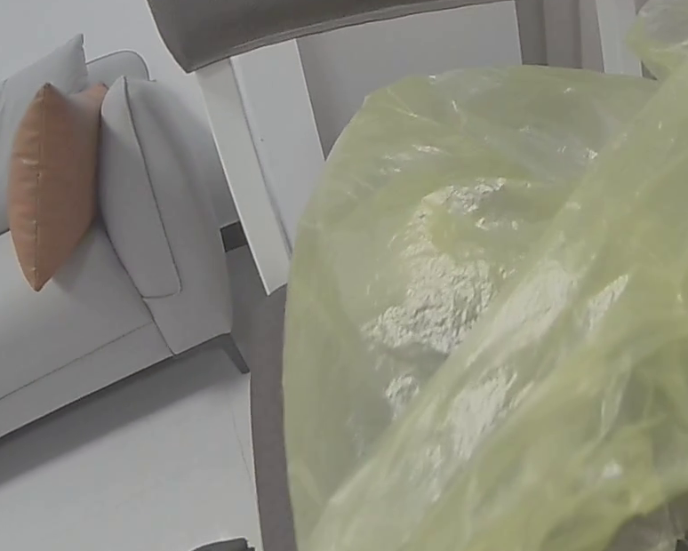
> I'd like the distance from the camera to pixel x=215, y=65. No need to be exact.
about 30 cm
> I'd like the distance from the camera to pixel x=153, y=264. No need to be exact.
about 83 cm
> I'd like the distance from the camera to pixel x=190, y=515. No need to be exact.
about 71 cm
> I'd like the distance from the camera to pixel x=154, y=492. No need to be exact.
about 78 cm
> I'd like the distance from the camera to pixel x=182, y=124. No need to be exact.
about 85 cm
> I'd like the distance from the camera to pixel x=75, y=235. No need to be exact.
about 74 cm
